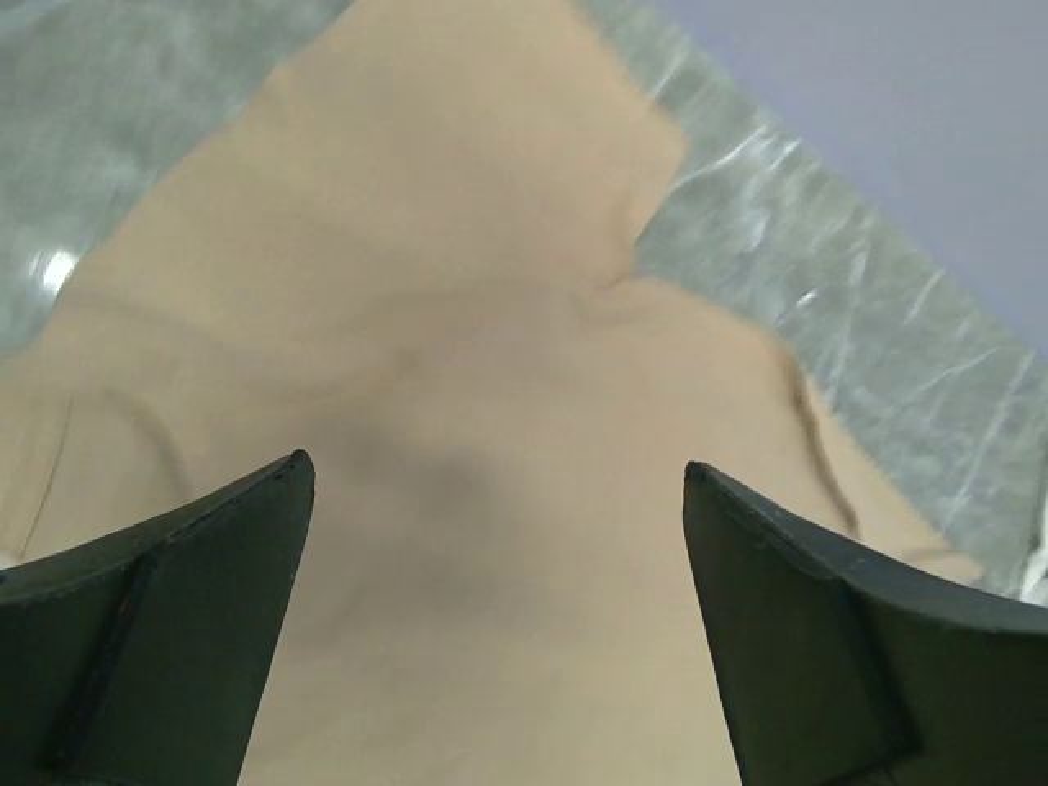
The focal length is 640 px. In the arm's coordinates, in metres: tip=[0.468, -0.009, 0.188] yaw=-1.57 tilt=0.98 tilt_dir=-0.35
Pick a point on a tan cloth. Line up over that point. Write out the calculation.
Tan cloth: pixel (380, 282)
Spot straight below the gripper: (341, 437)
Error right in the picture ≈ 0.017 m
Error up in the picture ≈ 0.074 m
Picture right, in the arm's axes = (cos(yaw), sin(yaw)) = (cos(-1.57), sin(-1.57)) = (0.001, -1.000)
Picture up, in the arm's axes = (-sin(yaw), cos(yaw)) = (1.000, 0.001)
Move = error right · picture right + error up · picture up = 0.017 · (0.001, -1.000) + 0.074 · (1.000, 0.001) = (0.074, -0.017) m
Target = tip + move = (0.468, -0.009) + (0.074, -0.017) = (0.542, -0.026) m
Distance to move = √(0.074² + (-0.017)²) = 0.076 m
Already lined up (within 0.02 m)? 0.076 ≥ 0.02, so no
